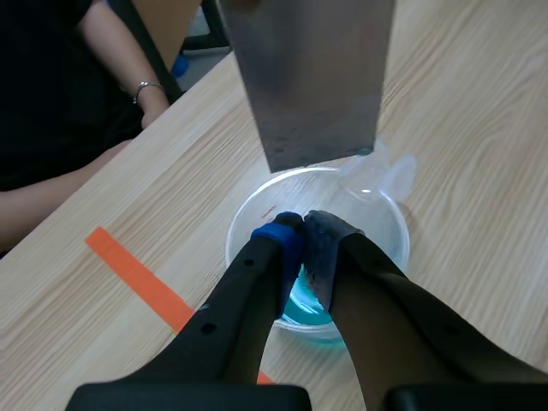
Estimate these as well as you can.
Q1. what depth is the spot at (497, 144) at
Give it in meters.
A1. Approximately 0.284 m

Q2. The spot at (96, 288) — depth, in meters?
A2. Approximately 0.287 m

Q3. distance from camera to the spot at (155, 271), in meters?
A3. Approximately 0.285 m

